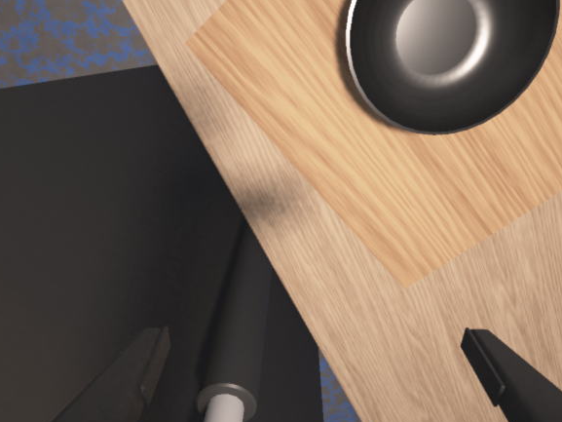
So how far away from us is the point at 37,277 in this picture (centimeters)? Tell me briefly.
Answer:
Close to 43.7 centimetres.
What's the depth to the bowl seen at 452,25 (centimeters)? Tell me briefly.
Answer:
The depth is 32.8 centimetres.
What's the depth to the point at 181,325 (centimeters)? Tell me briefly.
Answer:
66.5 centimetres or so.
Checking: how far is the point at 125,134 from my camera right now (centimeters)? Tell me briefly.
Answer:
Estimated at 72.4 centimetres.
Of the two, the point at 68,0 and the point at 486,252, which one is farther back? Tell me briefly.
Answer:
The point at 68,0 is more distant.
Estimate depth: the point at 26,82. [centimeters] Tell me briefly.
Answer:
Close to 113.0 centimetres.
